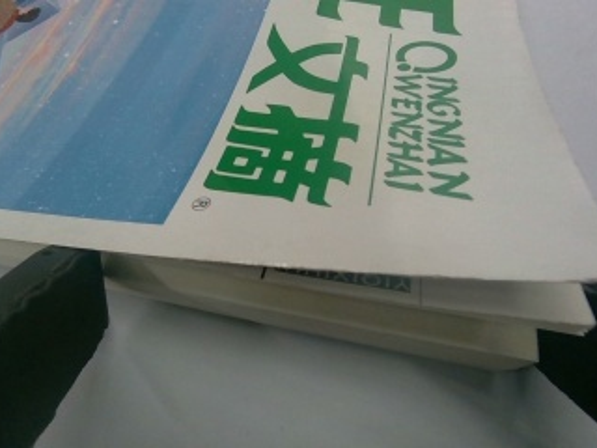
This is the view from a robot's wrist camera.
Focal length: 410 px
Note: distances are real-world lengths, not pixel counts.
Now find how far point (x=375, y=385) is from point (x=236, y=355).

3.2 centimetres.

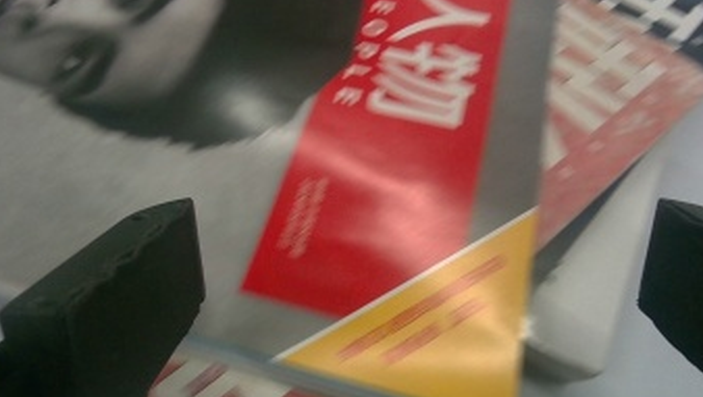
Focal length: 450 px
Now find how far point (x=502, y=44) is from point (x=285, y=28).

7.0 centimetres.

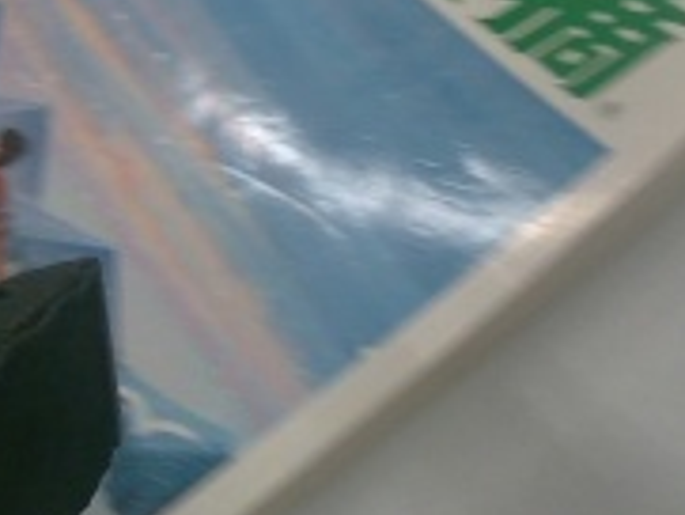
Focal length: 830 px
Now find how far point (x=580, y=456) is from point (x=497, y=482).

1.5 centimetres.

